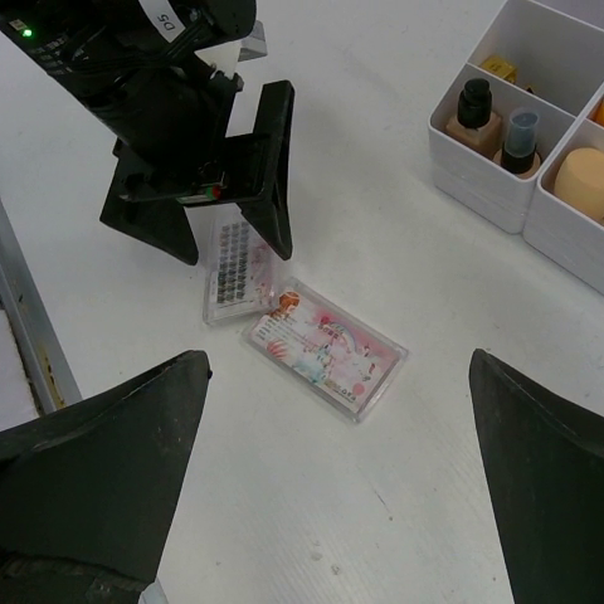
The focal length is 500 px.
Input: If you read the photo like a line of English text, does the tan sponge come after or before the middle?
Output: after
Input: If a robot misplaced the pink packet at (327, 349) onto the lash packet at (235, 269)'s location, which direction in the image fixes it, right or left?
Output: right
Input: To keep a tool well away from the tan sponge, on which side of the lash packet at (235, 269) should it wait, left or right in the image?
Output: left
